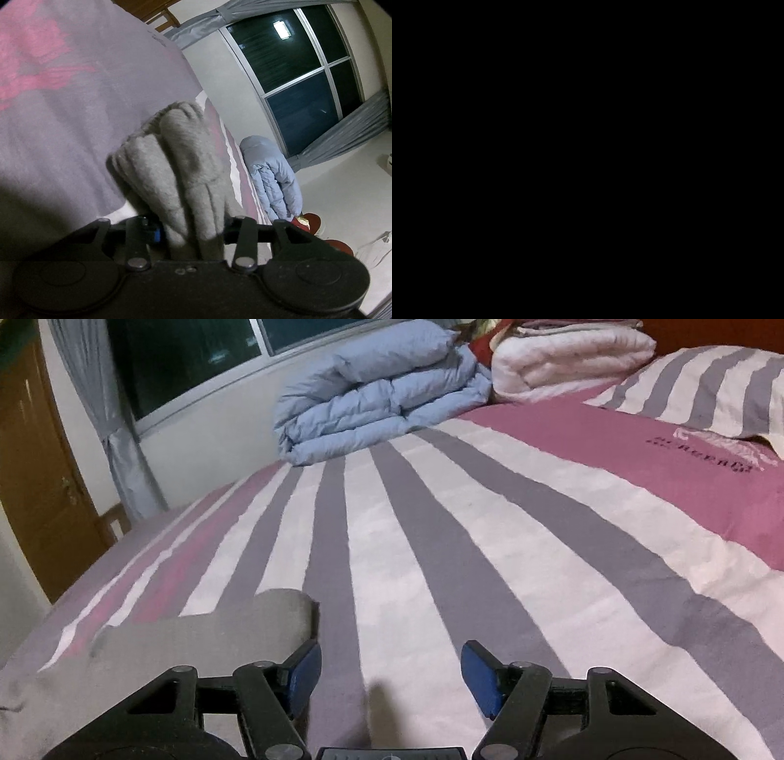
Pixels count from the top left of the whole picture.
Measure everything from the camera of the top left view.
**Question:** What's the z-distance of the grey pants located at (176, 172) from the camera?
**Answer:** about 11.4 cm

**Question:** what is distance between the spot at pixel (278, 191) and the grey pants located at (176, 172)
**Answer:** about 101.1 cm

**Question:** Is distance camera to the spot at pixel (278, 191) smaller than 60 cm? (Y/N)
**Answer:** N

